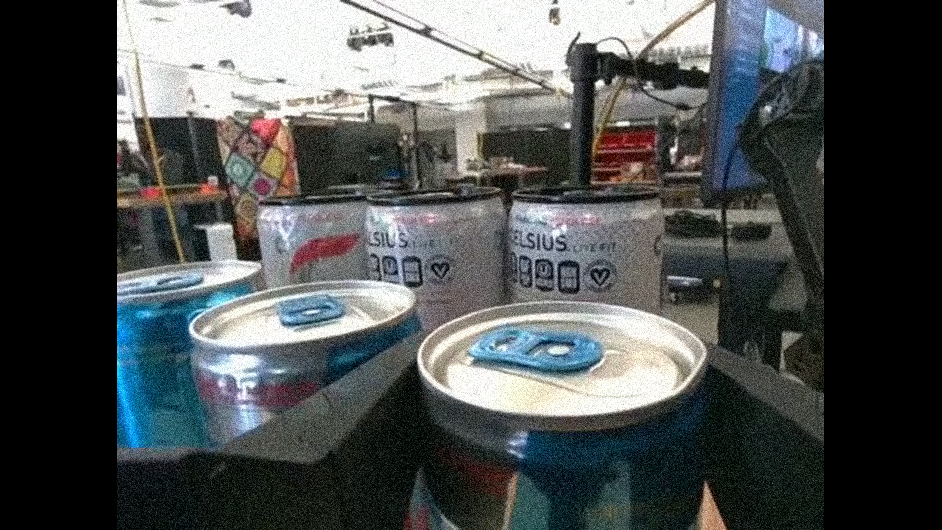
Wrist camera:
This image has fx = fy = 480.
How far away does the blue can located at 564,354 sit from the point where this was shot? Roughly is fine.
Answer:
9 cm.
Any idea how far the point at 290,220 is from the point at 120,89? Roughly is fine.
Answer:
588 cm.
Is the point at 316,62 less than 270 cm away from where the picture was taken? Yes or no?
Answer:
No.
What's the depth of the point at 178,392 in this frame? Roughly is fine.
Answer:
15 cm.
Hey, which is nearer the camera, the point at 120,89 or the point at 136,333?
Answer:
The point at 136,333.
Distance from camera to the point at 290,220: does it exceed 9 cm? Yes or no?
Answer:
Yes.
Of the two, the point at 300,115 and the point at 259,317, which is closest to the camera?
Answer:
The point at 259,317.
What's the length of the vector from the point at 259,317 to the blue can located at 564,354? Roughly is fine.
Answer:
8 cm.
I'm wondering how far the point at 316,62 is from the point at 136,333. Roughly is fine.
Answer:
548 cm.
